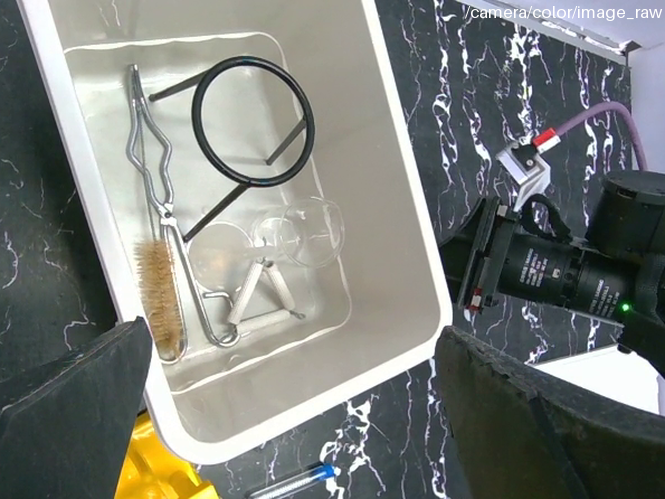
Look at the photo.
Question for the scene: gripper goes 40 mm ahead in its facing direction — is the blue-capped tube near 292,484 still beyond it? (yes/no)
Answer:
yes
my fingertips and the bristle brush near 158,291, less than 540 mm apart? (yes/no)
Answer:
yes
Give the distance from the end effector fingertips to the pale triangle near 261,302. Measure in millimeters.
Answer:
285 mm
